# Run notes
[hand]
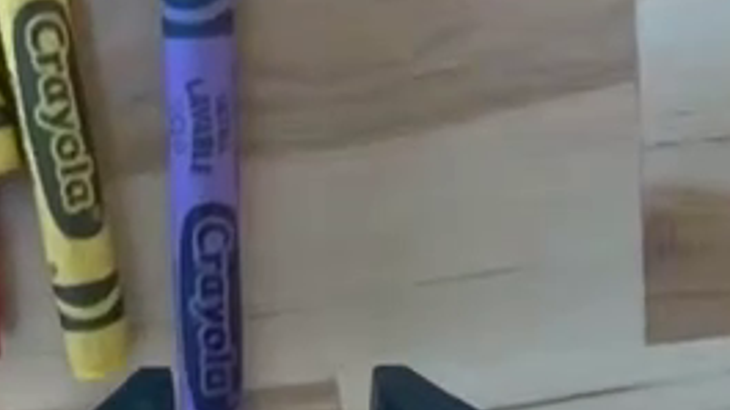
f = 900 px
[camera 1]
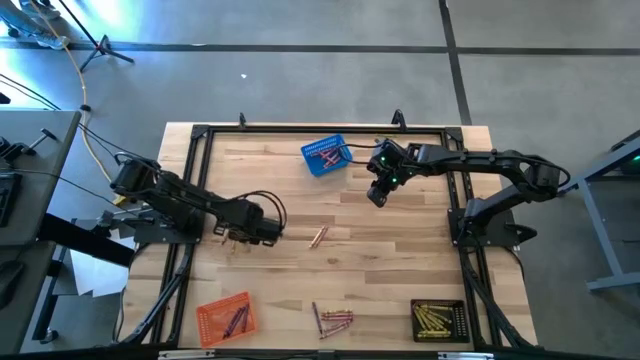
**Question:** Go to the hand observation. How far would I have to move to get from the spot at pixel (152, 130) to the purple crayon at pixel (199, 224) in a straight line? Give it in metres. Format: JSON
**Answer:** {"estimate_m": 0.013}

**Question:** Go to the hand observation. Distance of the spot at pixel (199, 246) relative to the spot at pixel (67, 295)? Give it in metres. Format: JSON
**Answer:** {"estimate_m": 0.018}

